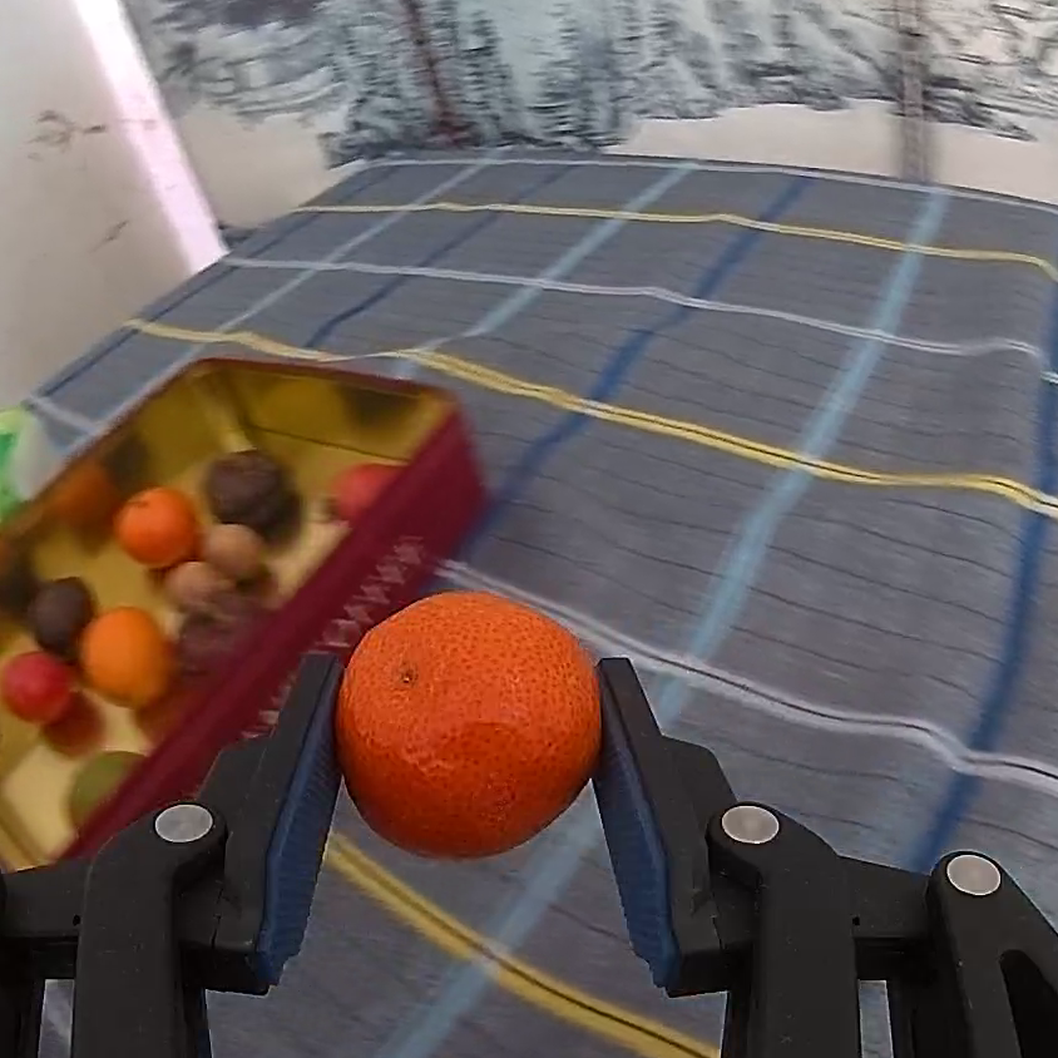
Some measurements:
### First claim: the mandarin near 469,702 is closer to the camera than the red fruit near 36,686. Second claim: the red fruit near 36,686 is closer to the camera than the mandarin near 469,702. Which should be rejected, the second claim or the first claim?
the second claim

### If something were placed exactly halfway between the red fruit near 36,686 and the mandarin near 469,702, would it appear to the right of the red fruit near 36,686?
yes

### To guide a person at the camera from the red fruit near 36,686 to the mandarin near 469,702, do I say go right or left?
right

